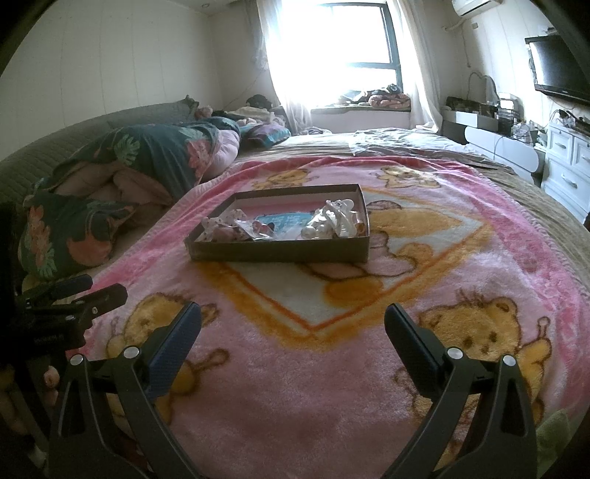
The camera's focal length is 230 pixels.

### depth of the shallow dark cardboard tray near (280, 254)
12.8 in

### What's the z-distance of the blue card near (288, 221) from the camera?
17.2 in

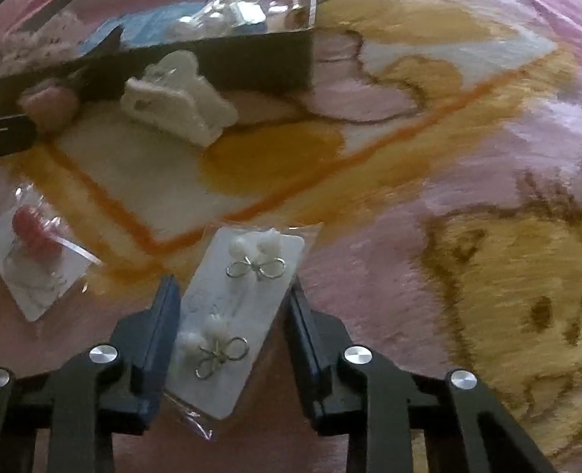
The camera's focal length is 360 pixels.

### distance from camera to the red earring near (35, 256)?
5.0 in

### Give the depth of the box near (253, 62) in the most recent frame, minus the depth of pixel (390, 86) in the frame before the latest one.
-77.1 in

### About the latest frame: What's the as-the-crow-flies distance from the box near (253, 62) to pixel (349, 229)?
4.7 in

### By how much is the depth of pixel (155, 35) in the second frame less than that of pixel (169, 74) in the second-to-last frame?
52.8 in

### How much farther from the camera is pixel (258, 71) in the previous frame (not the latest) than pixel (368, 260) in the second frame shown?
85.4 in

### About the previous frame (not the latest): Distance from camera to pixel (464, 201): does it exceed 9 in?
yes

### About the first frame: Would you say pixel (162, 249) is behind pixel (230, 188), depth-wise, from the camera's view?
no

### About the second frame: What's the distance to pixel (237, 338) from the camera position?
4.0 in

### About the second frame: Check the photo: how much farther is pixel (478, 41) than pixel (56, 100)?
2.5 in

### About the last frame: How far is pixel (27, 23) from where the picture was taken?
10.3 in

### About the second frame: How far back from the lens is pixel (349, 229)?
6.0 in

